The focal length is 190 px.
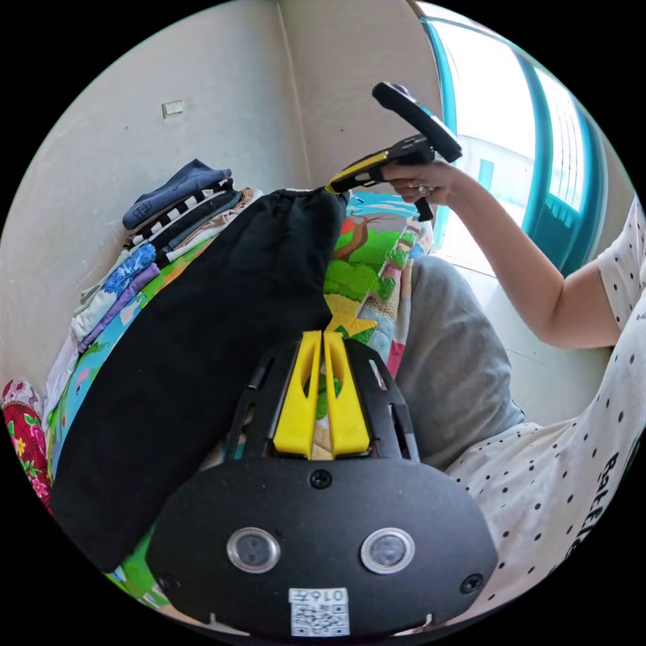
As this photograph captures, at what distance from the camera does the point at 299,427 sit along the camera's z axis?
66 millimetres

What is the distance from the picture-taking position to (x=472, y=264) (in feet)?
4.282

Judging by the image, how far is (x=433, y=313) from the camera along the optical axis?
0.256 m

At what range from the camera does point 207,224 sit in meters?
0.510

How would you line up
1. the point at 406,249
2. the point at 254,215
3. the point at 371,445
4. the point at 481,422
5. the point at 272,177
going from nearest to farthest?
the point at 371,445, the point at 481,422, the point at 406,249, the point at 254,215, the point at 272,177

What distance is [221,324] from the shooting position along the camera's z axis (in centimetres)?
20.6

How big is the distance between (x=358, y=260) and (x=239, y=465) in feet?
0.914

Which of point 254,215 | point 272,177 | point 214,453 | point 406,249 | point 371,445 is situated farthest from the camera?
point 272,177

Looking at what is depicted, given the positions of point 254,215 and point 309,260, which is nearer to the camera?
point 309,260

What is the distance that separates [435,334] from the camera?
25.2 cm

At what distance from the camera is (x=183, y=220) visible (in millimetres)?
434

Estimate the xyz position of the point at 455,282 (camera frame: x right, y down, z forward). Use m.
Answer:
(0.208, -0.073, 0.254)

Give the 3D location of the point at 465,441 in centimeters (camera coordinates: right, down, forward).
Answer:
(20.8, 16.5, 20.3)

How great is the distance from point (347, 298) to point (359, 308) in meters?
0.021

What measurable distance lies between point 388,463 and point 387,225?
15.98 inches

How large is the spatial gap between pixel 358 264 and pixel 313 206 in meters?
0.188

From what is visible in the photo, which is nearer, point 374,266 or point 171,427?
point 171,427

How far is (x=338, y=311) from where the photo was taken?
220 millimetres

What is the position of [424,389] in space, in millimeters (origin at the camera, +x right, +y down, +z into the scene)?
(161, 96, 268)

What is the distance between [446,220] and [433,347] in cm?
154.0

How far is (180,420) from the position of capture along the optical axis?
5.53 inches

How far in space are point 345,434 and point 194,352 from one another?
202mm

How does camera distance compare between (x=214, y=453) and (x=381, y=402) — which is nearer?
(x=381, y=402)
